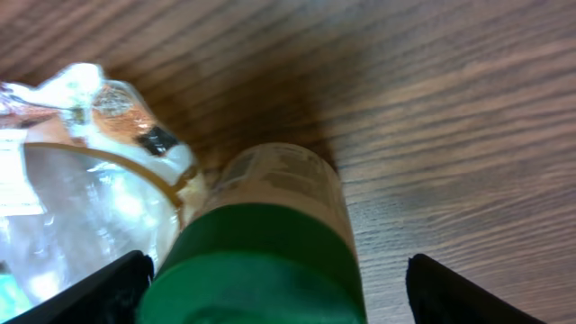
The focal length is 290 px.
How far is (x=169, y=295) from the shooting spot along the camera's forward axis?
71 millimetres

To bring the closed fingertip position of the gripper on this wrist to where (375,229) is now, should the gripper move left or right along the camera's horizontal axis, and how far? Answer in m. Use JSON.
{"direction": "right", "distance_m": 0.050}

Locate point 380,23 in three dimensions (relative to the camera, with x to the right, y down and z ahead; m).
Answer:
(0.040, -0.058, 0.124)

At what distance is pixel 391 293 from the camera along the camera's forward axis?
0.178 meters

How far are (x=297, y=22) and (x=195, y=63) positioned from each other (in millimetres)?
50

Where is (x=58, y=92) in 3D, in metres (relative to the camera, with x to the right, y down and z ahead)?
(-0.092, -0.028, 0.117)

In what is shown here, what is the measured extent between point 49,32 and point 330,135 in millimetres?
141

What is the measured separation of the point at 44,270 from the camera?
0.470ft

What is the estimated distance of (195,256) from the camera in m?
0.070

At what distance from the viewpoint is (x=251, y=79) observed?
0.136m

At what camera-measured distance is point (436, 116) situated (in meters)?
0.137

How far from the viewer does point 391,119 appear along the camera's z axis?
13.9 cm

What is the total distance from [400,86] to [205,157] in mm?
102

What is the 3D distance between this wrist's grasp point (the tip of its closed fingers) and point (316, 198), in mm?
25

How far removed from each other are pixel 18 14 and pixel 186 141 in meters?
0.093

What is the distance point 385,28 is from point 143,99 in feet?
0.386

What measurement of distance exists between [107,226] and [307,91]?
108 millimetres

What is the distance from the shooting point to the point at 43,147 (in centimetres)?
12.0

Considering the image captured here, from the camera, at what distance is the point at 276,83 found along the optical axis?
0.136 m

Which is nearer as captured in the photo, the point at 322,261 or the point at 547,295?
the point at 322,261

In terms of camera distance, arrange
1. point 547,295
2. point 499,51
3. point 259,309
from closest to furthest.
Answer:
1. point 259,309
2. point 499,51
3. point 547,295

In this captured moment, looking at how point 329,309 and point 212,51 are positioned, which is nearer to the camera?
point 329,309

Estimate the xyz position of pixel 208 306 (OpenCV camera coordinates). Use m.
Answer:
(-0.018, 0.035, 0.069)

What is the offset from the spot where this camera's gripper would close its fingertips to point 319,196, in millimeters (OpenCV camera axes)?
(12, -22, 6)

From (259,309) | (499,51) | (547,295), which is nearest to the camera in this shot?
(259,309)

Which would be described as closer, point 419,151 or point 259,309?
point 259,309

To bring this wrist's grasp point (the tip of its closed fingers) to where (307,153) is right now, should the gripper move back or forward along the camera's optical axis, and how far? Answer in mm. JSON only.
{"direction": "forward", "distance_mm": 44}
